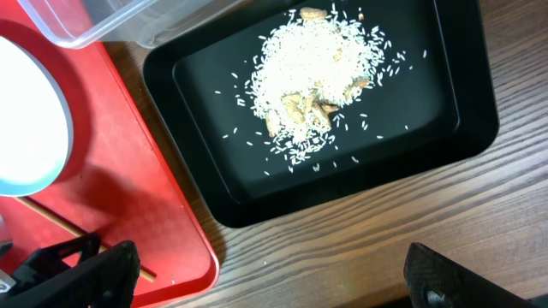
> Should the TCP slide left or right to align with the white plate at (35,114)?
left
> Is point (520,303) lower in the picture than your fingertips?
yes
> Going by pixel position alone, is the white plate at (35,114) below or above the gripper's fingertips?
above
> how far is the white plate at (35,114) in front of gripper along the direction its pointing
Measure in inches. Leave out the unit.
8.5
